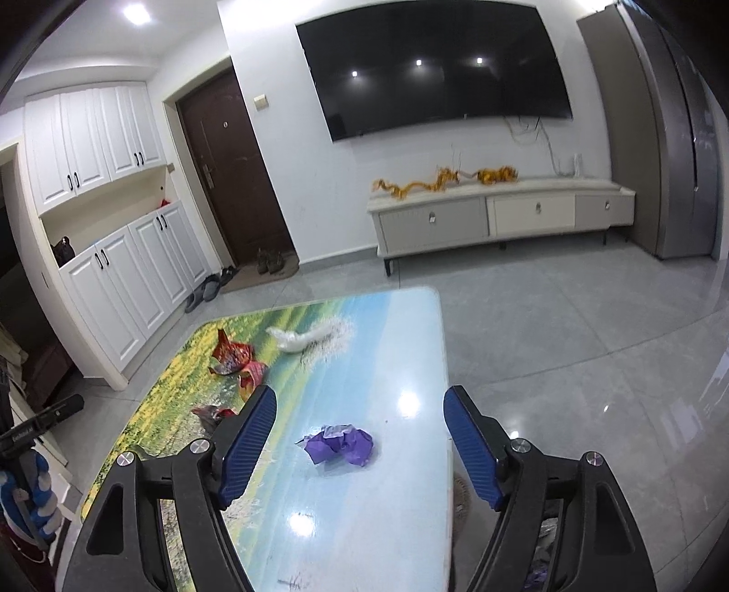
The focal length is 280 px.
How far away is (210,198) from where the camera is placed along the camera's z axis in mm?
2275

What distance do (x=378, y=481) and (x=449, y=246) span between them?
1432 millimetres

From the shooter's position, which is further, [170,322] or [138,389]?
[170,322]

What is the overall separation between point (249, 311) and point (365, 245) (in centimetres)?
88.6

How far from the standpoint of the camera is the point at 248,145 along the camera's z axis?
6.471ft

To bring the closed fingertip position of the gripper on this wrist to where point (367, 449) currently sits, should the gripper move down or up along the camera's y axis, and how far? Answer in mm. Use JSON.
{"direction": "down", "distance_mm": 94}

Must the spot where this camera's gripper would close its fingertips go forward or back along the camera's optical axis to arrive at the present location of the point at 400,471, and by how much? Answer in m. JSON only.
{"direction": "forward", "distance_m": 0.109}

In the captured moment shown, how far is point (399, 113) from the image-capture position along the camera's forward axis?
1.247 meters

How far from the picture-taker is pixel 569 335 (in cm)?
85.4

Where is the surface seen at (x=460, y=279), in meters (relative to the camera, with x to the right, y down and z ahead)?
(0.517, -0.197, 1.379)

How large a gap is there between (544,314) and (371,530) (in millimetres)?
1125

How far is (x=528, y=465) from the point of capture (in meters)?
0.061

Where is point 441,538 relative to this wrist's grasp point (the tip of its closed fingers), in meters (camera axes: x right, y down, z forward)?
(0.066, 0.146, 0.042)

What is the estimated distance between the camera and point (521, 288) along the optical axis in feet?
3.858

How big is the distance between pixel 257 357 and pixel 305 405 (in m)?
0.163

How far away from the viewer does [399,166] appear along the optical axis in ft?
4.884

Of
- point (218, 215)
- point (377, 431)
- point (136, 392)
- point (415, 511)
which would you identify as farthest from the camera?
point (218, 215)

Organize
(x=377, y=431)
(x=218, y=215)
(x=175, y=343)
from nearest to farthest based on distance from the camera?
(x=377, y=431) < (x=175, y=343) < (x=218, y=215)

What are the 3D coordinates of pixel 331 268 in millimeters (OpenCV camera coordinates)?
(-198, -341, 1926)

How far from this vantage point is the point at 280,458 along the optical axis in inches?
11.06

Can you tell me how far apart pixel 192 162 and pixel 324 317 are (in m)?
2.601

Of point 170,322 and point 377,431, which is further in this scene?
point 170,322

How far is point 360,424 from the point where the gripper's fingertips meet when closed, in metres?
0.188

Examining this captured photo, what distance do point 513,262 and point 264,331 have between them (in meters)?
1.383

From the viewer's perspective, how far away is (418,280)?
148.0cm

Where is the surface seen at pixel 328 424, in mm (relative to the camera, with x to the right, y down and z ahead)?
(-37, 125, 309)
